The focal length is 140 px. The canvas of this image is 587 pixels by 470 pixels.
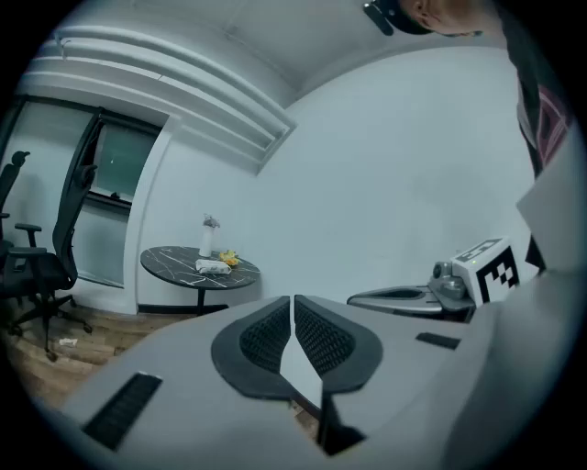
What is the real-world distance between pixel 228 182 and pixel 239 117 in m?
0.68

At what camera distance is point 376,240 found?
20.88 inches

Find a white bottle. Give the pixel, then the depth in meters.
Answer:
(210, 238), 0.994 meters

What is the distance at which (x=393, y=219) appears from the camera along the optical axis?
0.49m

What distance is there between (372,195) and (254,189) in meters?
1.20

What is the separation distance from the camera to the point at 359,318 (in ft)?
0.23

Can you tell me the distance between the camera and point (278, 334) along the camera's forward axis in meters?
0.09

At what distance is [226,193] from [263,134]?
30.57 inches

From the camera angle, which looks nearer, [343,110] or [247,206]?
[343,110]

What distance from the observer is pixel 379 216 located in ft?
1.77

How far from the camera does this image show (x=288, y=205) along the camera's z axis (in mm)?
982

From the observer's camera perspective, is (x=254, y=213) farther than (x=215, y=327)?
Yes

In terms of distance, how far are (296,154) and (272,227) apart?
624 mm

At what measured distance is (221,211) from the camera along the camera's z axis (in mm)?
1282

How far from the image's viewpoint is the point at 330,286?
0.64m

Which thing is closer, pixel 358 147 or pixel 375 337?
pixel 375 337

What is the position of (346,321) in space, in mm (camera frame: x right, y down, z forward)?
(31, 51, 67)

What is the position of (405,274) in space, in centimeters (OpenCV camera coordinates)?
(42.8, 16.1, 42.3)
